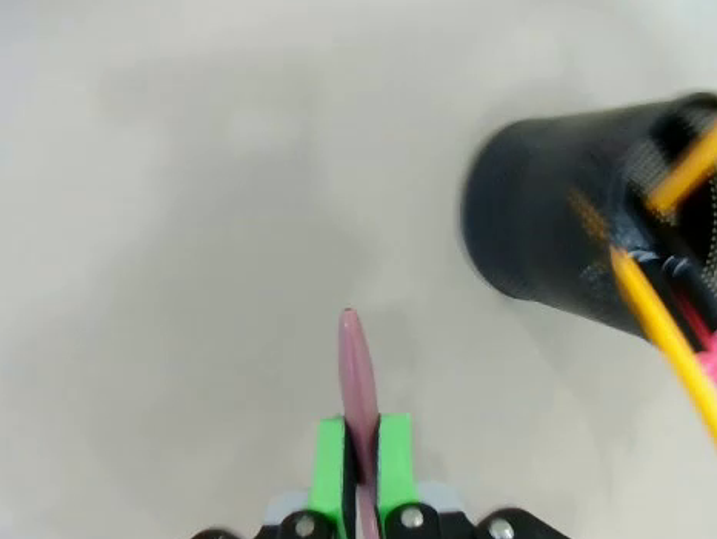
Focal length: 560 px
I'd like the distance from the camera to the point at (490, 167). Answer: Approx. 213 millimetres.
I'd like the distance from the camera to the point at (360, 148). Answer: Approx. 216 millimetres.
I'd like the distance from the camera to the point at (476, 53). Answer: Approx. 221 millimetres.
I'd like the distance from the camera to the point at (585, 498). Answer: Approx. 275 millimetres.
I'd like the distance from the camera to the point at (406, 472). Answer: Approx. 125 millimetres.
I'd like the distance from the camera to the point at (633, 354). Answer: Approx. 268 millimetres.
